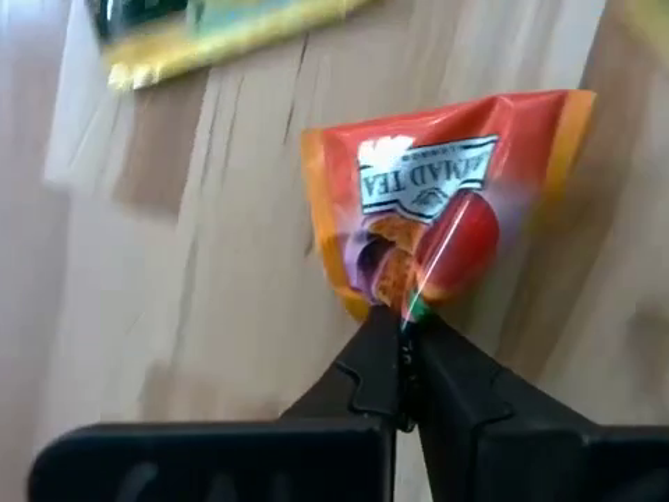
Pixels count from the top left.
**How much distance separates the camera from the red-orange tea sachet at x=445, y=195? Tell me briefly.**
The distance from the camera to the red-orange tea sachet at x=445, y=195 is 88 millimetres.

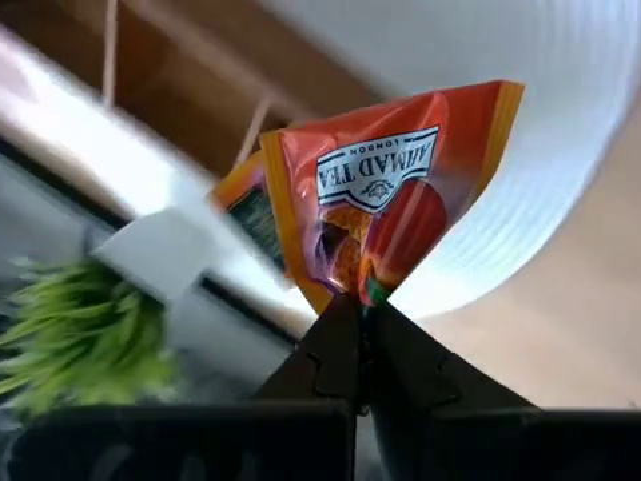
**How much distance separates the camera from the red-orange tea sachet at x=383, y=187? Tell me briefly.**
The distance from the camera to the red-orange tea sachet at x=383, y=187 is 93 millimetres.

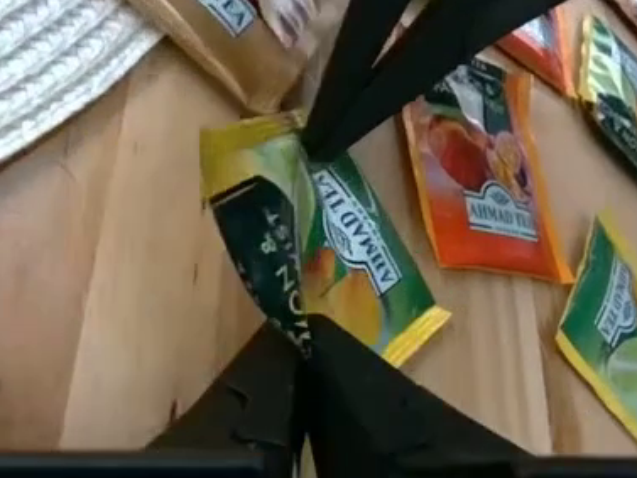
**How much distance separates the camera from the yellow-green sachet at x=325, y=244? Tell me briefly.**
The distance from the camera to the yellow-green sachet at x=325, y=244 is 123 millimetres.

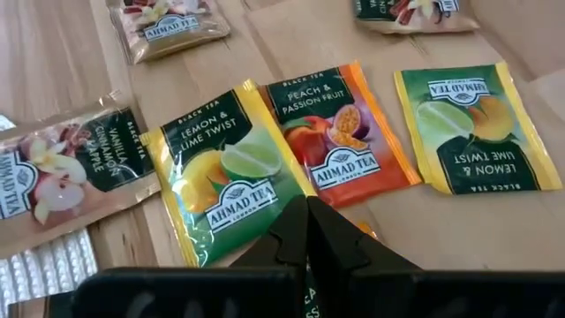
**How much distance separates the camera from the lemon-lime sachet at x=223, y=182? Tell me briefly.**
The distance from the camera to the lemon-lime sachet at x=223, y=182 is 134 millimetres.

